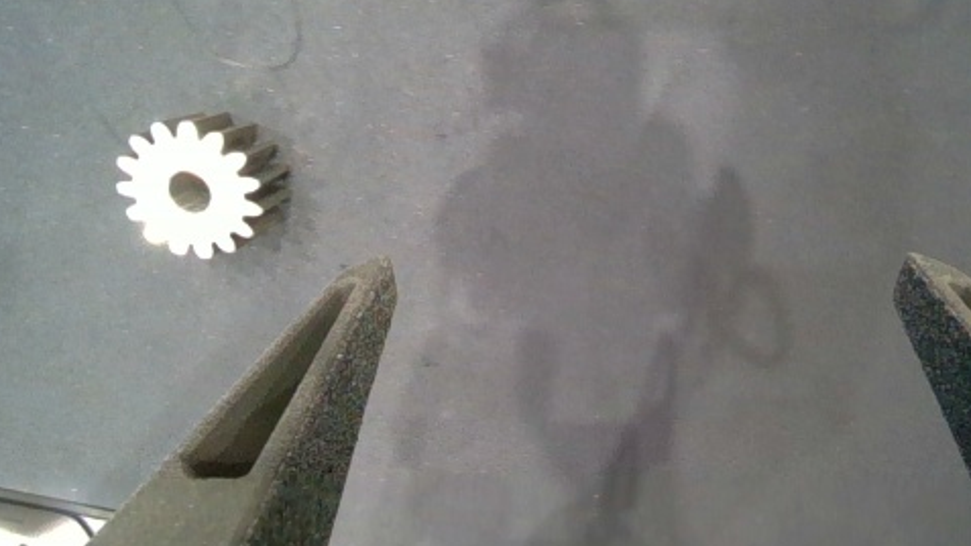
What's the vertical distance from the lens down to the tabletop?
Roughly 0.271 meters
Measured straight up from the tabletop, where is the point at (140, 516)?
Roughly 0.213 meters
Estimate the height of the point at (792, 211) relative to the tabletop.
Roughly 0.000 meters
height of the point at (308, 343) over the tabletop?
Roughly 0.180 meters
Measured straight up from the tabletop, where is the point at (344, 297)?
Roughly 0.168 meters
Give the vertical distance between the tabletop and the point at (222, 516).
Roughly 0.213 meters
